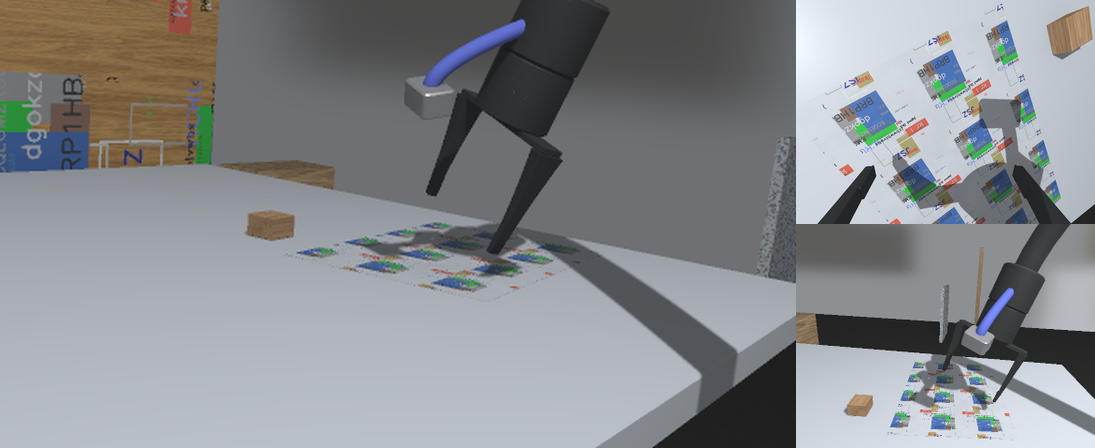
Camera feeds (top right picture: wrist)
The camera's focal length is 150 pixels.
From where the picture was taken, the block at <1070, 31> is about 15.8 cm away.
